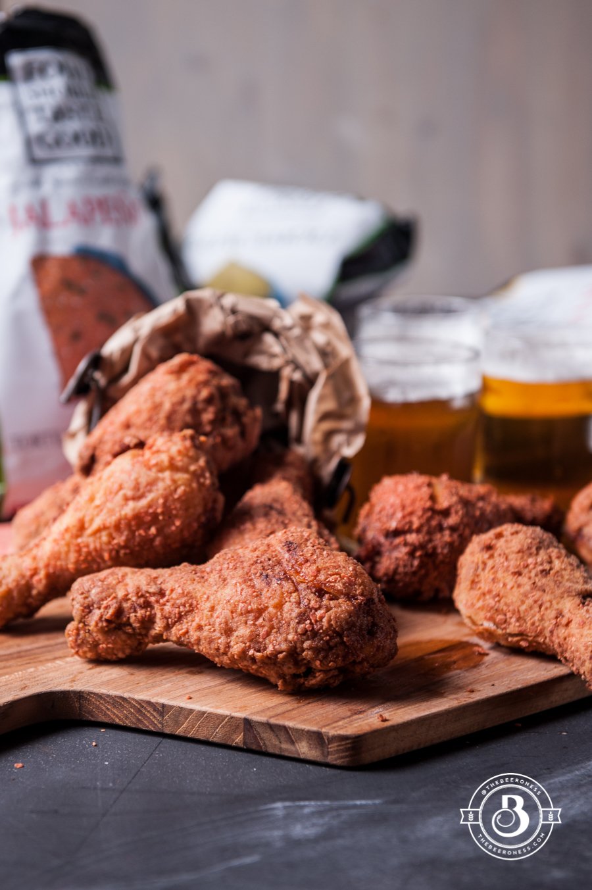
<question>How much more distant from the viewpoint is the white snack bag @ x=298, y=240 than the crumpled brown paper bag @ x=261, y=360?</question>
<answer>198 millimetres</answer>
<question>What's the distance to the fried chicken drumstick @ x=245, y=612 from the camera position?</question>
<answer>578 millimetres</answer>
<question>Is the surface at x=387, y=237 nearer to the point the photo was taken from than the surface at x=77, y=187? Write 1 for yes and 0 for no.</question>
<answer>0</answer>
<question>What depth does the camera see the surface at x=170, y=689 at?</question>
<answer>587 millimetres</answer>
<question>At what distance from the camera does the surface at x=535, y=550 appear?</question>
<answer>624 millimetres</answer>
